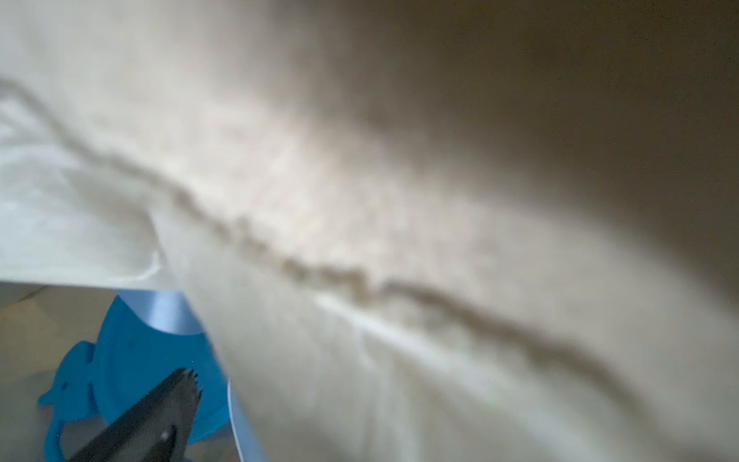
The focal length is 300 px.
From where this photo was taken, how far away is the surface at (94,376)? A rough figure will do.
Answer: About 15 centimeters.
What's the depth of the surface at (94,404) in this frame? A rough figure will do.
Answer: About 15 centimeters.
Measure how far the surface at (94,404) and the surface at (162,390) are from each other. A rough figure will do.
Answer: About 13 centimeters.
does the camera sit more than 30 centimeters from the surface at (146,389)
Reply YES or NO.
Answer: NO.
